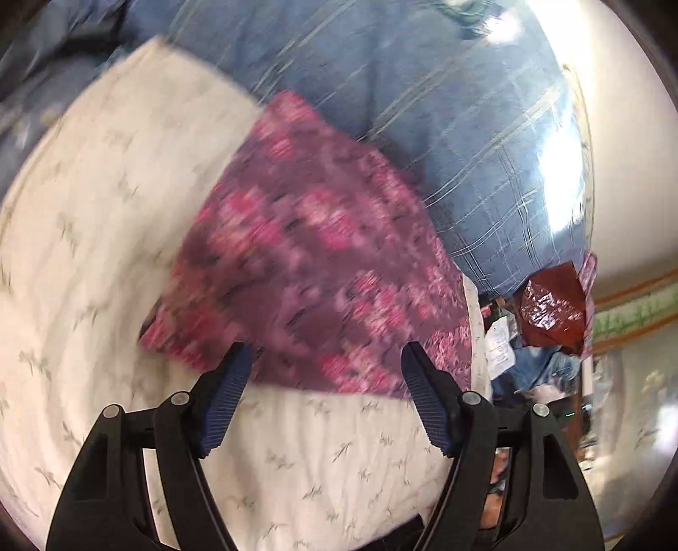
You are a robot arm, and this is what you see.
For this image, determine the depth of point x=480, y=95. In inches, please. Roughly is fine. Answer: 10 inches.
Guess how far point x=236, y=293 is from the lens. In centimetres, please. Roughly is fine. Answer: 16 centimetres.
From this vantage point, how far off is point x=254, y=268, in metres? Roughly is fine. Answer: 0.17 metres.
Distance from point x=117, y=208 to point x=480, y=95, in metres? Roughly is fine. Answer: 0.41 metres.
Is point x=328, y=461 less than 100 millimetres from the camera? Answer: Nope.
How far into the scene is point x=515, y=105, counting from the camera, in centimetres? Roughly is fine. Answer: 25 centimetres.
